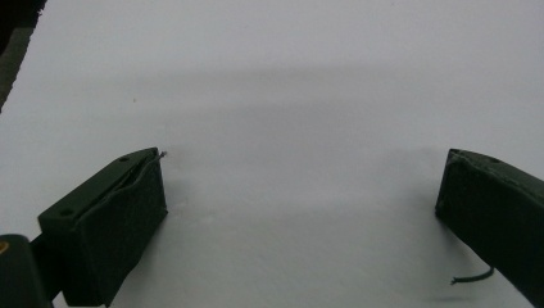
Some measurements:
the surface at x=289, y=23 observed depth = 0.17m.
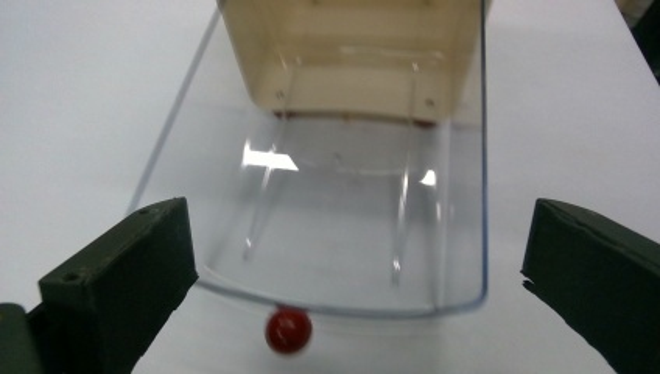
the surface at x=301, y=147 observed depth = 0.23m.
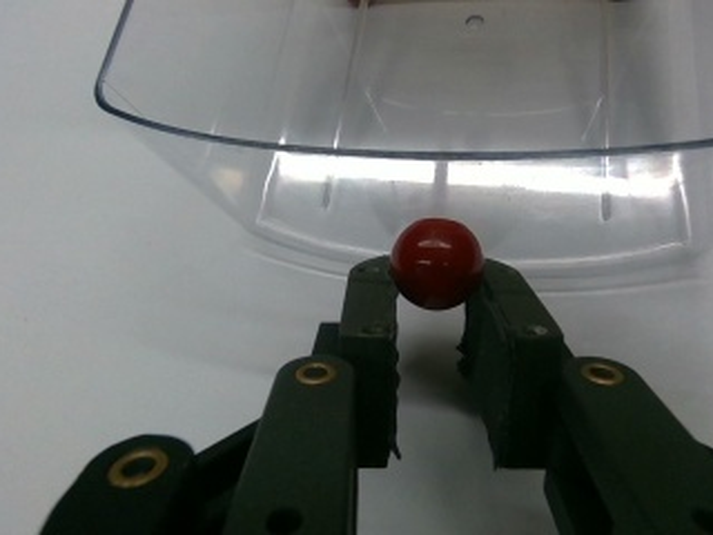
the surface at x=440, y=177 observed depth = 0.14m.
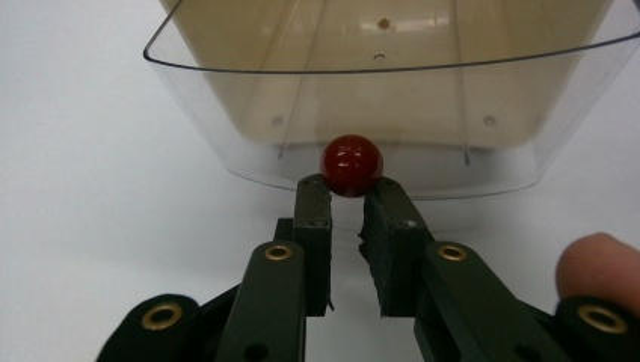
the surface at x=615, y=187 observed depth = 0.13m.
